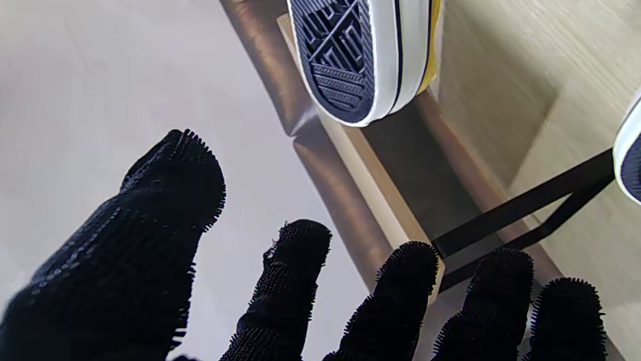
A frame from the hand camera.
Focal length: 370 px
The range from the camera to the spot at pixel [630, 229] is 28 centimetres.
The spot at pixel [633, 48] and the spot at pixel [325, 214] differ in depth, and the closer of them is the spot at pixel [633, 48].
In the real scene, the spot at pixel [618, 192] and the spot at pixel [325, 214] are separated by 33 centimetres, point to point.
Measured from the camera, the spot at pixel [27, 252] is 56 centimetres away.
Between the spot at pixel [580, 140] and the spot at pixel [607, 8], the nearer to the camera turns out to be the spot at pixel [607, 8].
